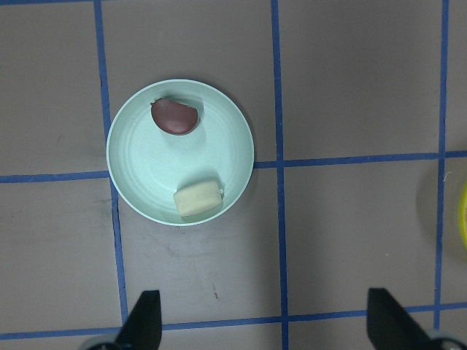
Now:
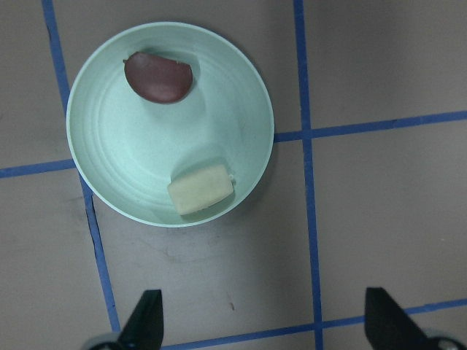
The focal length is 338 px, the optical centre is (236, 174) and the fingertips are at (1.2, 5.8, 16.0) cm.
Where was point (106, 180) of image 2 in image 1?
[130, 187]
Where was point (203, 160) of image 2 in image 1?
[201, 178]
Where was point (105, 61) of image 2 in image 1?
[138, 103]
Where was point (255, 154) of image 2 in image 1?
[239, 176]
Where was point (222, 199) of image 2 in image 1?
[212, 207]
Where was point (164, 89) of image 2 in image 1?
[177, 124]
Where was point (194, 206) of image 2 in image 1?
[192, 210]
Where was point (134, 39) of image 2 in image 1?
[159, 89]
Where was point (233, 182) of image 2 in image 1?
[222, 195]
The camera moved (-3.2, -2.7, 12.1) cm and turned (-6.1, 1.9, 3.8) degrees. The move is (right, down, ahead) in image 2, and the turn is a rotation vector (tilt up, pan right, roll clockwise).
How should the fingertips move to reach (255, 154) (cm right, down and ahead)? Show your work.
Match in image 1: (239, 176)
Lens distortion: small
With the camera's turn undone = (239, 176) rotated by (6.1, -1.9, -3.8) degrees = (227, 140)
Parallax in x = 227 − 255 = -28 px
Pixels from centre = 227 − 236 = -9 px
Depth = (focal length × move right − pixels from centre × move ahead) ÷ parallax = (338 × (-3.2) − (-9) × 12.1) ÷ (-28) = (-1081.6 − (-108.9)) ÷ (-28) = -972.7 ÷ (-28) = 34.7 cm
Right of the camera = (x − centre x) × depth ÷ focal length = (255 − 236) × 34.7 ÷ 338 = 2.0 cm
Down from the camera = (y − centre y) × depth ÷ focal length = (154 − 174) × 34.7 ÷ 338 = -2.1 cm
From the fingertips = (right, down, depth) − fingertips = (2.0, -2.1, 34.7) − (1.2, 5.8, 16.0) = (0.8, -7.9, 18.7) cm
Between the fingers? no
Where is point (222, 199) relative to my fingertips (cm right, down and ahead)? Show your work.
Match in image 1: (212, 207)
Lens distortion: small
With the camera's turn undone = (212, 207) rotated by (6.1, -1.9, -3.8) degrees = (202, 173)
Parallax in y = 173 − 199 = -26 px
Pixels from centre = 173 − 174 = -1 px
Depth = (focal length × move down − pixels from centre × move ahead) ÷ parallax = (338 × (-2.7) − (-1) × 12.1) ÷ (-26) = (-912.6 − (-12.1)) ÷ (-26) = -900.5 ÷ (-26) = 34.6 cm
Right of the camera = (x − centre x) × depth ÷ focal length = (222 − 236) × 34.6 ÷ 338 = -1.4 cm
Down from the camera = (y − centre y) × depth ÷ focal length = (199 − 174) × 34.6 ÷ 338 = 2.6 cm
From the fingertips = (right, down, depth) − fingertips = (-1.4, 2.6, 34.6) − (1.2, 5.8, 16.0) = (-2.6, -3.2, 18.6) cm
Between the fingers? no
